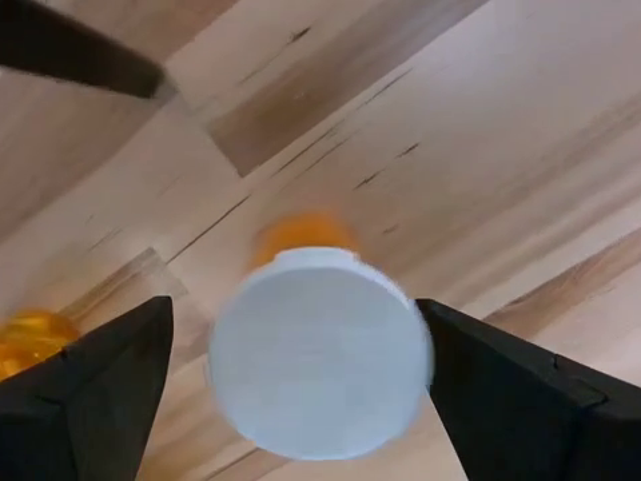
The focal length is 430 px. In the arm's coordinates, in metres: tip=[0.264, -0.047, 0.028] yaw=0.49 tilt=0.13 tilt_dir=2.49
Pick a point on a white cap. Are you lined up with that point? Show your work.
White cap: pixel (315, 350)
Going straight down, the gripper lands at: (301, 319)
Offset right in the image ≈ 0.003 m
Offset up in the image ≈ 0.002 m
Image right, in the arm's axes = (cos(yaw), sin(yaw)) = (cos(0.49), sin(0.49)) = (0.882, 0.471)
Image up, in the arm's axes = (-sin(yaw), cos(yaw)) = (-0.471, 0.882)
Move = offset right × image right + offset up × image up = 0.003 × (0.882, 0.471) + 0.002 × (-0.471, 0.882) = (0.002, 0.003) m
Target = tip + move = (0.264, -0.047) + (0.002, 0.003) = (0.266, -0.044) m
Length of the move = √(0.002² + 0.003²) = 0.004 m
Lined up (within 0.02 m)? 0.004 < 0.02, so yes
